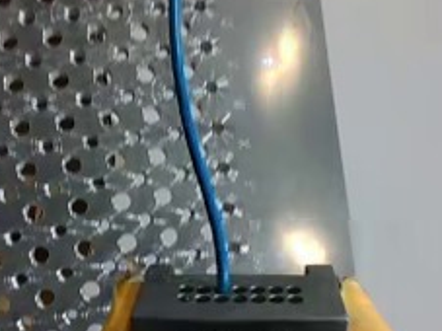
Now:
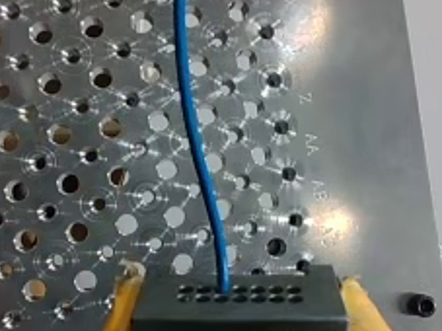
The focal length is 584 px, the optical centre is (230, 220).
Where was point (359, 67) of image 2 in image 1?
[302, 196]
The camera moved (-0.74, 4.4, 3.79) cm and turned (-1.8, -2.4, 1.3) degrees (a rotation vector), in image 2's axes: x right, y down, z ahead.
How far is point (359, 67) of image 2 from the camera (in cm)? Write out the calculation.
Same point in image 1: (302, 196)
Lens distortion: small
Without the rotation = (302, 196) rotated by (1.8, 2.4, -1.3) degrees = (326, 175)
Shift in y = 175 − 67 = 108 px
Pixels from centre = 175 − 220 = -45 px
Depth = (focal length × move down − pixels from centre × move ahead) / shift = (584 × 4.4 − (-45) × 3.79) / 108 = (2569.6 − (-170.55)) / 108 = 2740.15 / 108 = 25.4 cm
